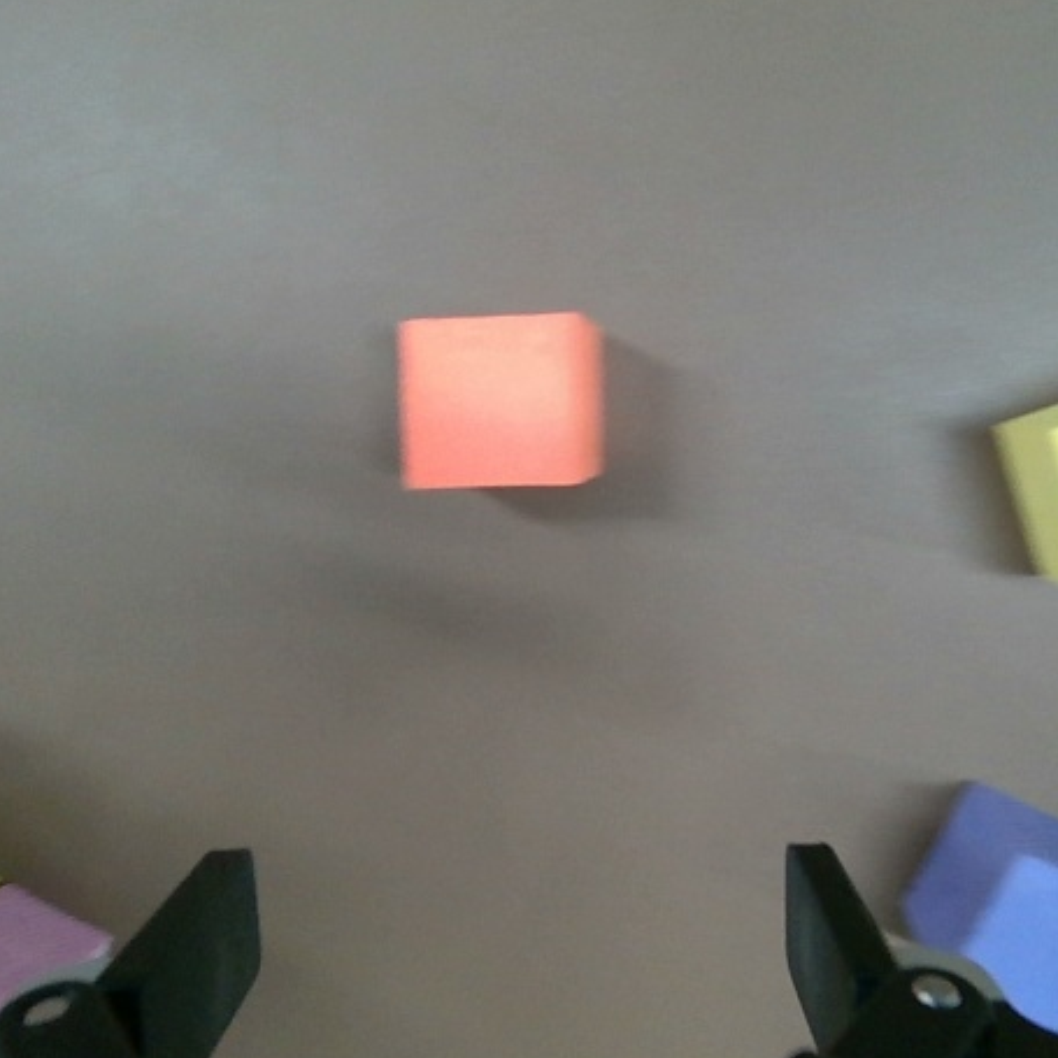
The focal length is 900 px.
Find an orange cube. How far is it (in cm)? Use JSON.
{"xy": [501, 391], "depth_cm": 31.0}
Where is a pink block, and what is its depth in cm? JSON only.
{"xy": [1, 945], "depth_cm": 40.1}
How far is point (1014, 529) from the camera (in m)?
0.348
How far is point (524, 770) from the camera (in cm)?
38.9
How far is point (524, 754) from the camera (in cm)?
38.8
